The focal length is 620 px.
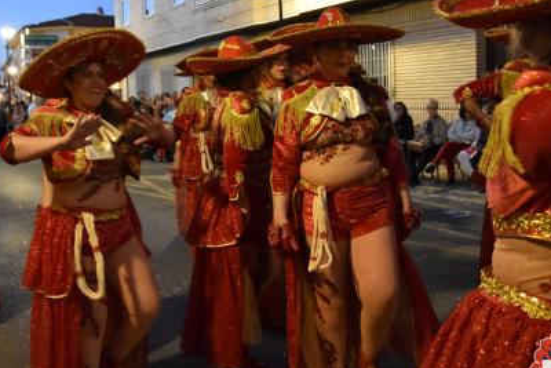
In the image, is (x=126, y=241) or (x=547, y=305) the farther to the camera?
(x=126, y=241)

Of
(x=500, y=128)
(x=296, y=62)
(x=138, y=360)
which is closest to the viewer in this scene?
(x=500, y=128)

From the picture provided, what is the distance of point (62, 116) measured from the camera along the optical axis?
2.98m

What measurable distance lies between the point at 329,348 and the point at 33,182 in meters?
11.1

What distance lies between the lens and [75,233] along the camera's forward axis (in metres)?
3.00

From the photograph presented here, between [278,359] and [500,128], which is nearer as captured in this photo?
[500,128]

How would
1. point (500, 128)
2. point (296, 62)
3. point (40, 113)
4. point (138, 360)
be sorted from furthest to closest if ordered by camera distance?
1. point (296, 62)
2. point (138, 360)
3. point (40, 113)
4. point (500, 128)

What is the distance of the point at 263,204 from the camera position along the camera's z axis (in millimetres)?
4086

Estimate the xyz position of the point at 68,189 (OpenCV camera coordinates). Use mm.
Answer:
(-1032, 29, 3036)

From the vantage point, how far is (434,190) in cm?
1054

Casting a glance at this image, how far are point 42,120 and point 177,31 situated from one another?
2222cm

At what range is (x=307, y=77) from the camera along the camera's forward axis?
3503 millimetres

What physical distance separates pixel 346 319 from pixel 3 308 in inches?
125

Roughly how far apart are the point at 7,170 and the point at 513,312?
1572 cm

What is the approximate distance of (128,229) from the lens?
10.6 ft

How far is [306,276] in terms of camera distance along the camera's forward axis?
11.3 feet

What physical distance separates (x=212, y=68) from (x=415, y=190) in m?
6.95

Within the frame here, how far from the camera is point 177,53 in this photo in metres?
25.5

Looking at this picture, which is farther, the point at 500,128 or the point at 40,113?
the point at 40,113

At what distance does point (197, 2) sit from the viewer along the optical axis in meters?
22.6

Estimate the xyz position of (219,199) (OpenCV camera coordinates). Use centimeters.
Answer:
(-35, 10, 393)

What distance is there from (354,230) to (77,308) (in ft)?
4.72

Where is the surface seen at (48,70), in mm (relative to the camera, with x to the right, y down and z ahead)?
(-1092, -544, 2907)
